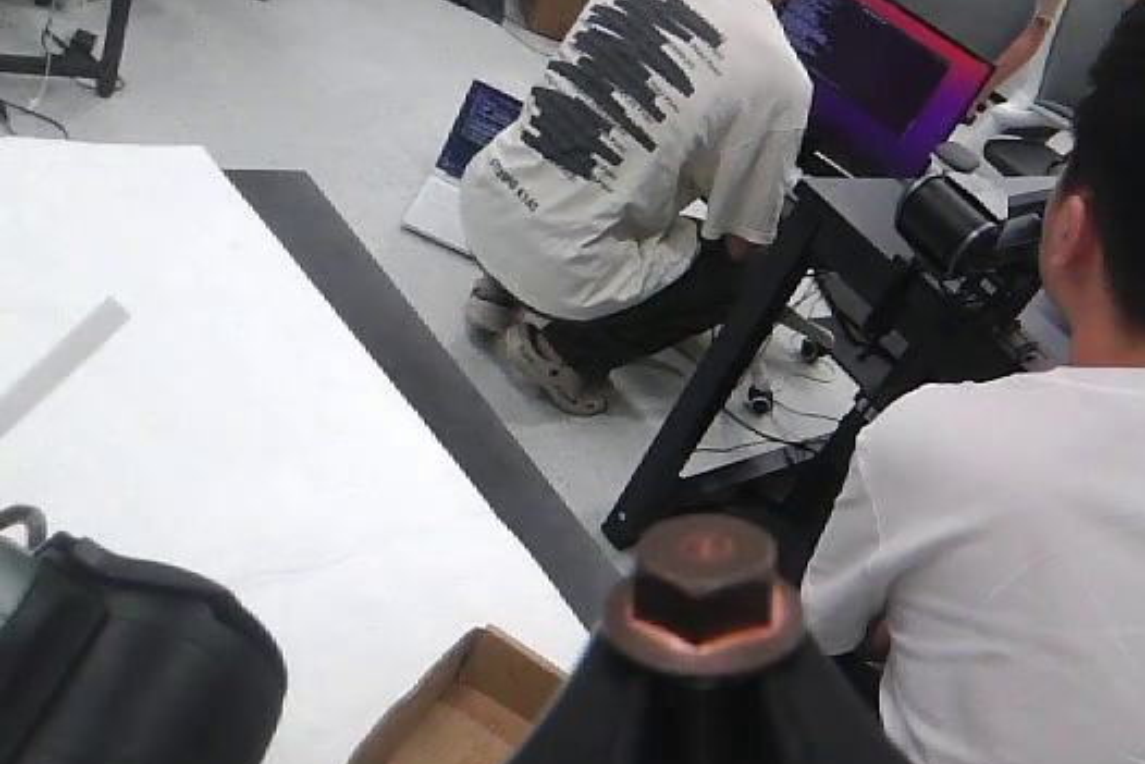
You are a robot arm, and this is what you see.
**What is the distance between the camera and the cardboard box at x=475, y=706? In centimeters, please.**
58.1

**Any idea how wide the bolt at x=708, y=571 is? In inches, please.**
0.5

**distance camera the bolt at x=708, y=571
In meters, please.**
0.098

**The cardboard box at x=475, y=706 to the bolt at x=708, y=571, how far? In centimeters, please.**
52.0

